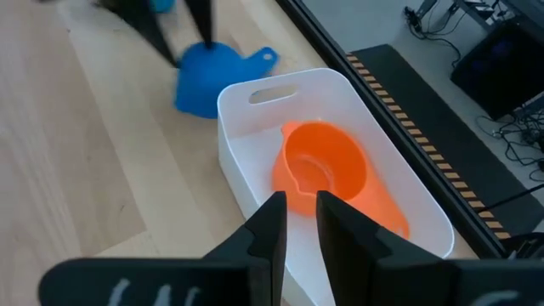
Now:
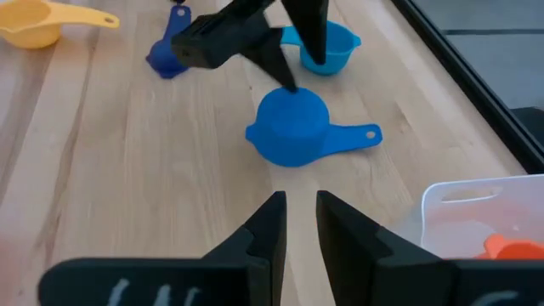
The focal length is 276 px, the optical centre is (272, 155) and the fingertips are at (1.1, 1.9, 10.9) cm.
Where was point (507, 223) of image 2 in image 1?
[313, 117]
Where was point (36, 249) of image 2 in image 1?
out of view
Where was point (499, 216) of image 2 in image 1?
[304, 110]
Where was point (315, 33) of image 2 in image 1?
out of view
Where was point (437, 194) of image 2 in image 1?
[240, 96]
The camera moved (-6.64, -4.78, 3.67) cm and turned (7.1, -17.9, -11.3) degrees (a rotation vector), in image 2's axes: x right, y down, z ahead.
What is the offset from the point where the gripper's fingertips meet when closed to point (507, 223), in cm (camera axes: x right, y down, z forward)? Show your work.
Match in image 1: (313, 117)
Lens distortion: small
Corrected for the turn = (313, 117) rotated by (-7.1, 17.9, 11.3) degrees = (412, 168)
Disparity in x = 412 - 507 = -95 px
Pixels from centre = 412 - 272 = 140 px
Depth = (focal length · move right - pixels from centre · move ahead) / disparity = (276 · (-6.64) - 140 · 3.67) / (-95) = (-1832.64 - 513.8) / (-95) = -2346.44 / (-95) = 24.7 cm
Right of the camera ≈ 21.2 cm
Down from the camera ≈ 6.2 cm
From the fingertips = (right, down, depth) - fingertips = (21.2, 6.2, 24.7) - (1.1, 1.9, 10.9) = (20.1, 4.3, 13.8) cm
Would the fingertips close on that exact spot? no
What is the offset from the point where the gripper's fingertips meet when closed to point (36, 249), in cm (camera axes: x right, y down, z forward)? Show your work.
Match in image 1: out of view, so can't triangulate
Depth by eye ≈ 21.6 cm
Right of the camera ≈ -18.7 cm
Down from the camera ≈ 7.5 cm
From the fingertips = (right, down, depth) - fingertips = (-18.7, 7.5, 21.6) - (1.1, 1.9, 10.9) = (-19.8, 5.6, 10.7) cm
Would the fingertips close on that exact spot? no
